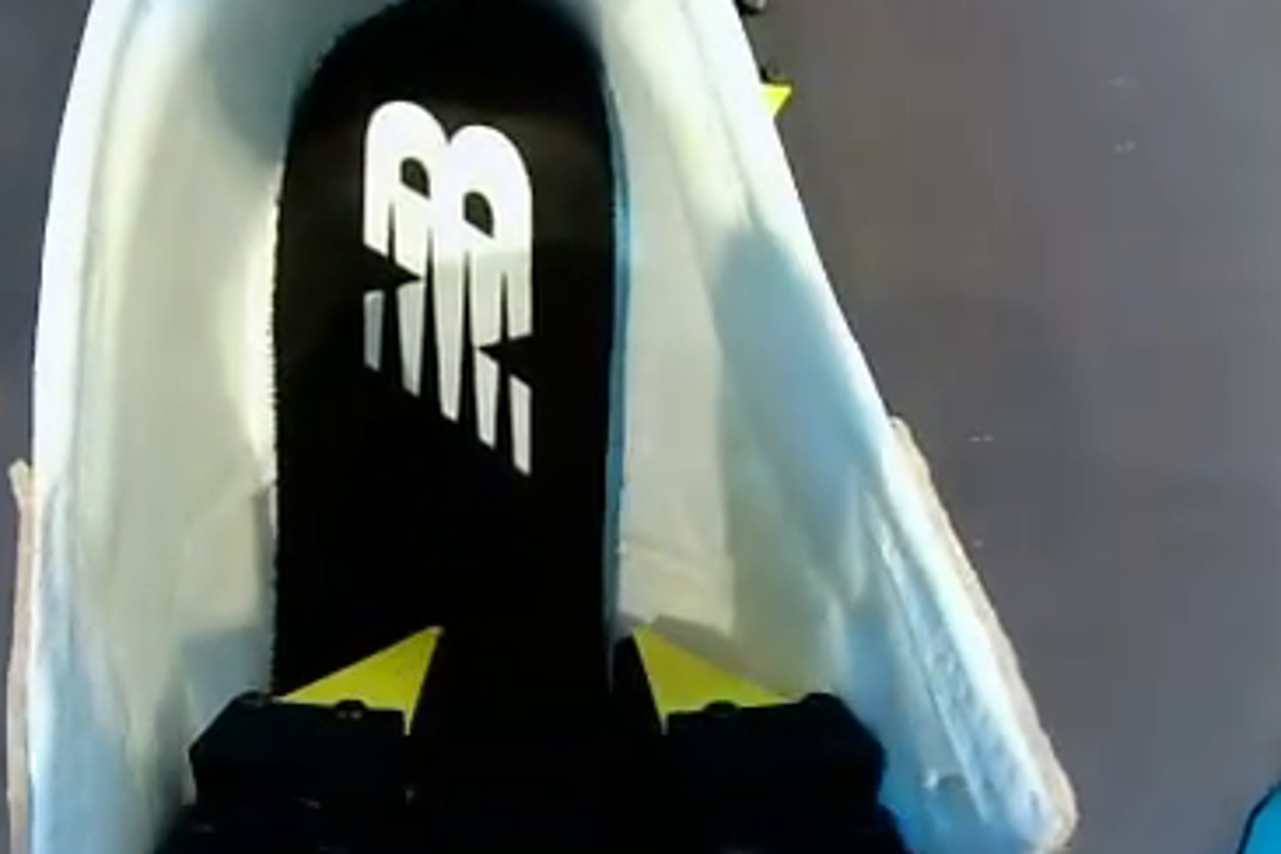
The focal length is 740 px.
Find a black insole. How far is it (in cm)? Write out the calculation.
Pixel: (446, 187)
Opposite edges: (281, 525), (607, 525)
Apparent size = 607 - 281 = 326 px
True size ≈ 5.5 cm
Depth = focal length · true size / apparent size = 740 · 5.5 / 326 = 12.5 cm
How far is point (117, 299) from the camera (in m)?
0.07
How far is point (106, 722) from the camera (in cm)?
6.9
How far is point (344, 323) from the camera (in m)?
0.12
